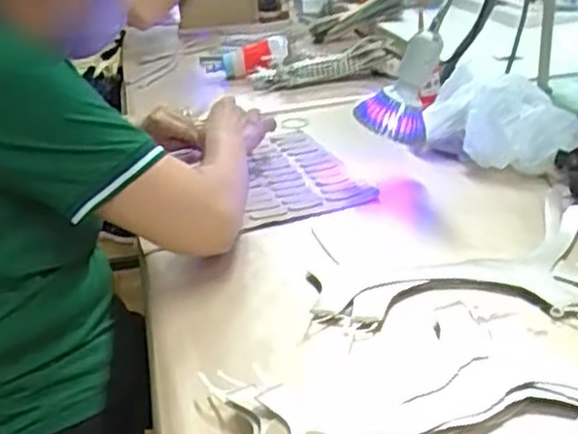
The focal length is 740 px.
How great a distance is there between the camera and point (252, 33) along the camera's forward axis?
56.06 inches

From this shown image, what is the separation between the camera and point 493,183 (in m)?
0.84

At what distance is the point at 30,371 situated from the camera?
73.4 cm

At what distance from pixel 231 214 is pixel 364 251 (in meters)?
0.13

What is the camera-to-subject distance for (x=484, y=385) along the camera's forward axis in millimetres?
526

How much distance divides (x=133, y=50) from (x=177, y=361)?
39.33 inches

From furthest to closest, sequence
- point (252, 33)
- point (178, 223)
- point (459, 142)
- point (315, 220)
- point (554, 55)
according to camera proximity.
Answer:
point (252, 33), point (554, 55), point (459, 142), point (315, 220), point (178, 223)

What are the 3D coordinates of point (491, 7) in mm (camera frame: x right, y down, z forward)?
(280, -291, 1039)

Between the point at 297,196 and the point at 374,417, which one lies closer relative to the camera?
the point at 374,417

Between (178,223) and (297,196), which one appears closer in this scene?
(178,223)

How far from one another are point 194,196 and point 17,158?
0.532 feet

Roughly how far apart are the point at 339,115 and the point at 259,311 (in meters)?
0.49

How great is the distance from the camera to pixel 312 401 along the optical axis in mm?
521

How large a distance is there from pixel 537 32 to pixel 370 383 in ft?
2.18

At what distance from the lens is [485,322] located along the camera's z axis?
23.32 inches

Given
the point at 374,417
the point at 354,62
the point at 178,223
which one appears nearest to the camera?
the point at 374,417

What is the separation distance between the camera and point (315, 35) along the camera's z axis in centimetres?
144.7

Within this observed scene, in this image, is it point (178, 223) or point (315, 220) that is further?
point (315, 220)

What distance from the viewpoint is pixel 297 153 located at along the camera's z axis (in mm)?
950

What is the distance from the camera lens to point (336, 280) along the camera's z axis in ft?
2.22

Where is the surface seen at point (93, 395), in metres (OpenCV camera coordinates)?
(-0.203, 0.185, 0.765)

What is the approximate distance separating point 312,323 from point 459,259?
0.16 metres

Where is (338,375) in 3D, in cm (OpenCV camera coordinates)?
(3.7, 11.9, 56.0)
